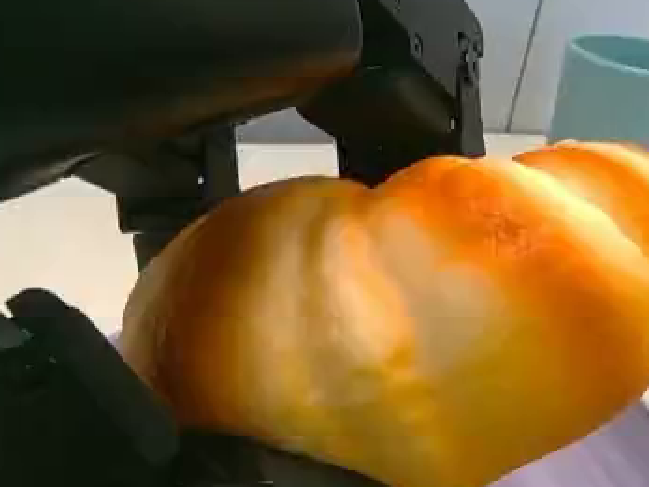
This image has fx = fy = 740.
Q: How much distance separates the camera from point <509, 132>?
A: About 0.493 m.
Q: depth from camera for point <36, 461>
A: Approximately 0.082 m.
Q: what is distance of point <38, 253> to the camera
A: 0.334 m.
